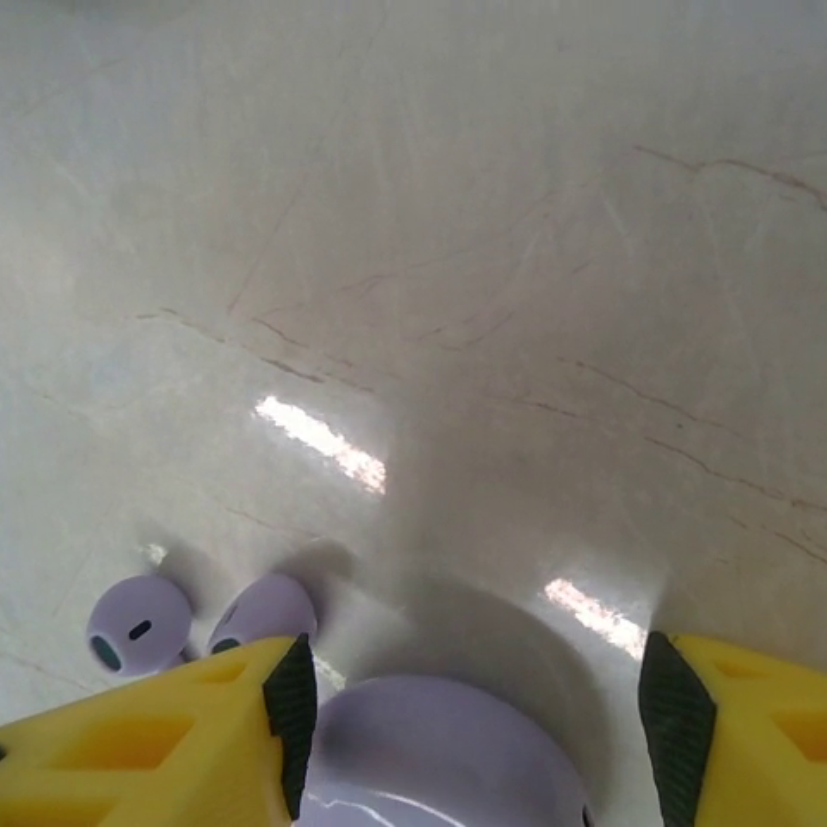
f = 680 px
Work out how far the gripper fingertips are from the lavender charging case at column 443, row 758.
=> 0.5 in from the fingertips.
